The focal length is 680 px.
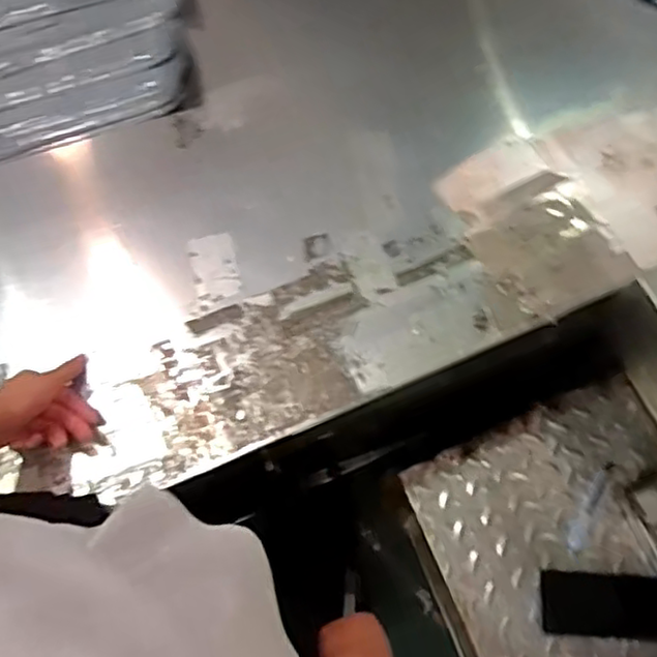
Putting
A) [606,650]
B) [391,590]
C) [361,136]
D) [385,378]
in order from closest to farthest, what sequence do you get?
1. [385,378]
2. [361,136]
3. [606,650]
4. [391,590]

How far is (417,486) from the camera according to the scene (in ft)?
3.232

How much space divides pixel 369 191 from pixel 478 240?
13.7 centimetres

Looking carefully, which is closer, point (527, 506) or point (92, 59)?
point (92, 59)

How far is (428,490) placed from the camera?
3.224 feet

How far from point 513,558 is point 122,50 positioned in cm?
85.1

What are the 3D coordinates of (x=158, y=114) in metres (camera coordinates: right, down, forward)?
(-0.208, -0.266, 0.826)

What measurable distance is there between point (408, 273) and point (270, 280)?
0.153m

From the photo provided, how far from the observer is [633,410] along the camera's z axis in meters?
1.004

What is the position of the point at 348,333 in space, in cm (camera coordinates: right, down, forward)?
(2.3, 0.3, 73.4)

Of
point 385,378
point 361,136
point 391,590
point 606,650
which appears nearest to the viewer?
point 385,378

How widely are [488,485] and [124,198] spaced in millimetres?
621

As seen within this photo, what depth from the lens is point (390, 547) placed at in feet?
4.754

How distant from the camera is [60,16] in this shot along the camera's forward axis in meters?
0.874

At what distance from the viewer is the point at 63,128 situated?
32.48 inches

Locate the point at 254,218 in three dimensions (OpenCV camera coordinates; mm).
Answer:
(-85, -129, 781)

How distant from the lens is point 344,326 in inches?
29.07

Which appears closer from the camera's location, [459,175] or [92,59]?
[459,175]

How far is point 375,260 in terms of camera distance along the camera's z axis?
75.2 centimetres

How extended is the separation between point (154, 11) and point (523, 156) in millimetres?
523

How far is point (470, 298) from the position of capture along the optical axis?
2.426ft

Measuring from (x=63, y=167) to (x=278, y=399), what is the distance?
385mm

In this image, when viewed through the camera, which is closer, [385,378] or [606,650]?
[385,378]
